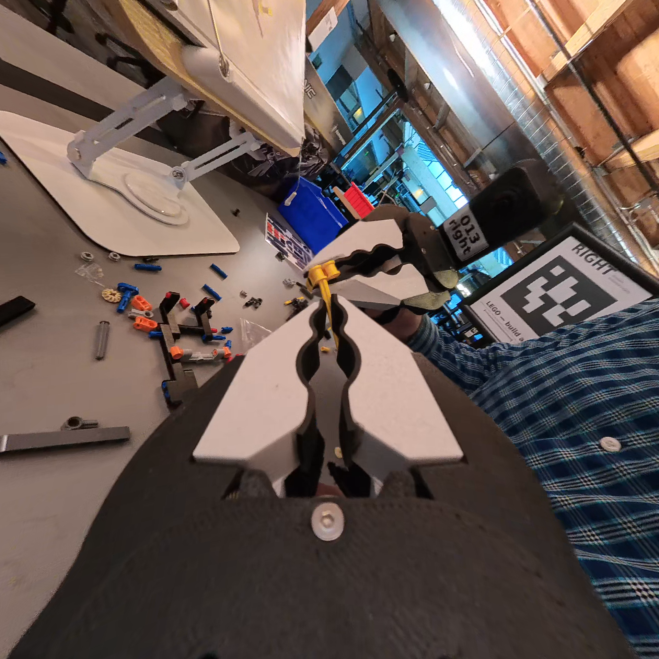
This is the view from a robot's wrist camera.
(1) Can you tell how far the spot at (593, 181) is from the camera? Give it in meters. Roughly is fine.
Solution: 3.14 m
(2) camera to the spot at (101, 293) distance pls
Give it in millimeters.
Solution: 221 mm
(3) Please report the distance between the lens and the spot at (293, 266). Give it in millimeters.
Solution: 582 mm
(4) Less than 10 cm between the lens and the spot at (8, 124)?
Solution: no
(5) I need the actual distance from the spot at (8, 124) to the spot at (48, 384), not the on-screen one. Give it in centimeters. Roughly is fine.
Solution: 26 cm
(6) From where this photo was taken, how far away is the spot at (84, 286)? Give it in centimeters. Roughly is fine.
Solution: 21 cm
